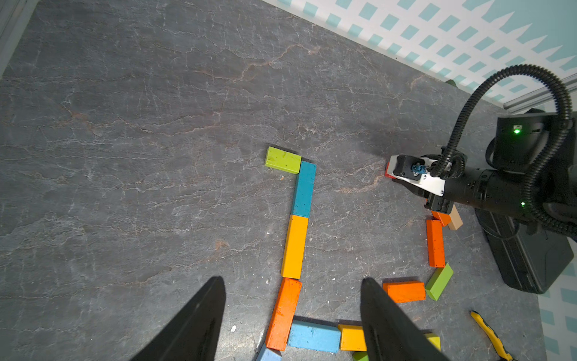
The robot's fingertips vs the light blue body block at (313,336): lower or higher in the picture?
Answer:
In the picture, the robot's fingertips appear higher than the light blue body block at (313,336).
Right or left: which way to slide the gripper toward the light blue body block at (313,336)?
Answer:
Relative to my fingers, the light blue body block at (313,336) is on my right.
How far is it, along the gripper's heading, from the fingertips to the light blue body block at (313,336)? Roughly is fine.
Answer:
To be level with the light blue body block at (313,336), the gripper must still advance 11 cm.
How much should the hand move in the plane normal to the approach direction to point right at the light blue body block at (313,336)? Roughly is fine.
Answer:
To center the light blue body block at (313,336) on the tool axis, the gripper moves 3 cm to the right and 26 cm down.
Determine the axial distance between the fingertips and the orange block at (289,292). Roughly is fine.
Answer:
In the gripper's forward direction, the gap from the tips to the orange block at (289,292) measures 14 cm.
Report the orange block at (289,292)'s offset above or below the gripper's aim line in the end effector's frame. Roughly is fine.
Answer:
The gripper's vertical error to the orange block at (289,292), expressed in its own frame, is 20 cm down.
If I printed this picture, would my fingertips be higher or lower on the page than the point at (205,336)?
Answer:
The fingertips are higher in the picture.
